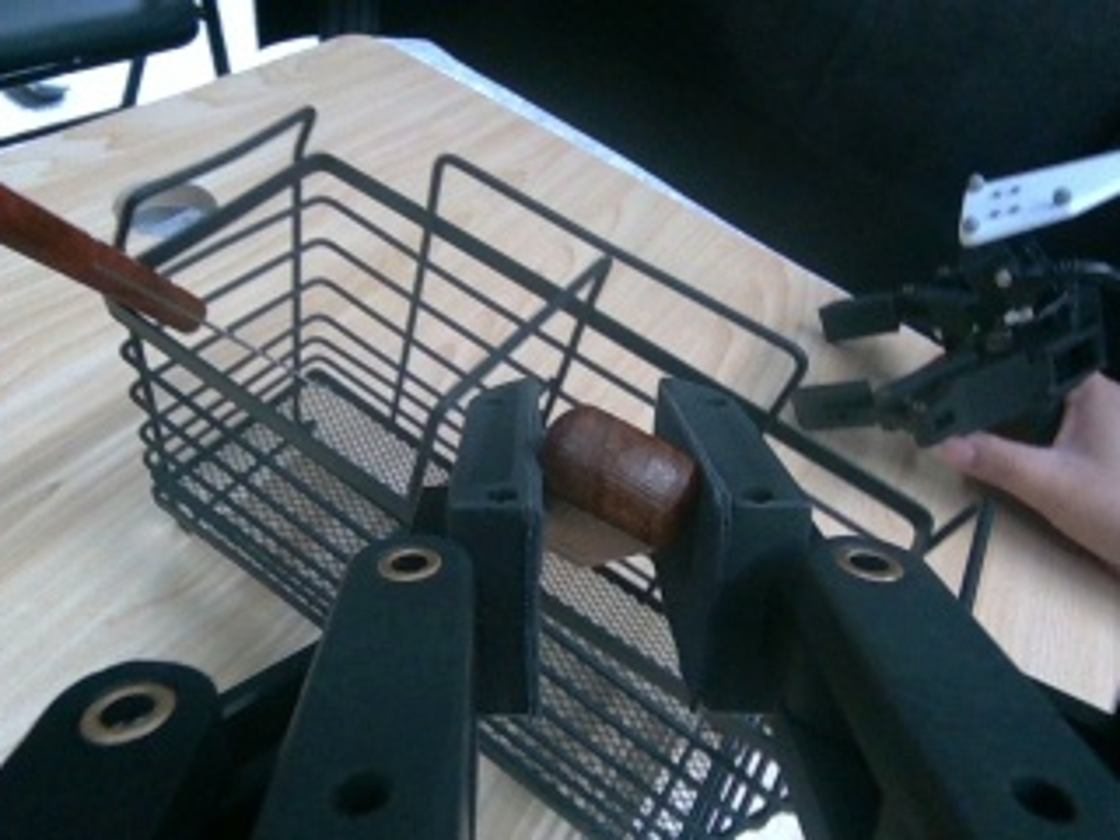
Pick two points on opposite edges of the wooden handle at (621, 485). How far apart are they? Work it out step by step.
Physical span ≈ 1.5 cm
Edge pixels: (609, 416), (630, 537)
Span in pixels = √((630 − 609)² + (537 − 416)²) = 123 px
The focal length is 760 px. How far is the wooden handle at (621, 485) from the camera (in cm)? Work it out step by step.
Depth = focal length × physical span / span in pixels = 760 × 1.5 / 123 = 9.3 cm
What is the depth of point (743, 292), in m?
0.460
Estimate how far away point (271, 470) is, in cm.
29.7
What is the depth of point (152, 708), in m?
0.057
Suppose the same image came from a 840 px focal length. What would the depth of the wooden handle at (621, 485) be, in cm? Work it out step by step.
Depth = focal length × physical span / span in pixels = 840 × 1.5 / 123 = 10.2 cm
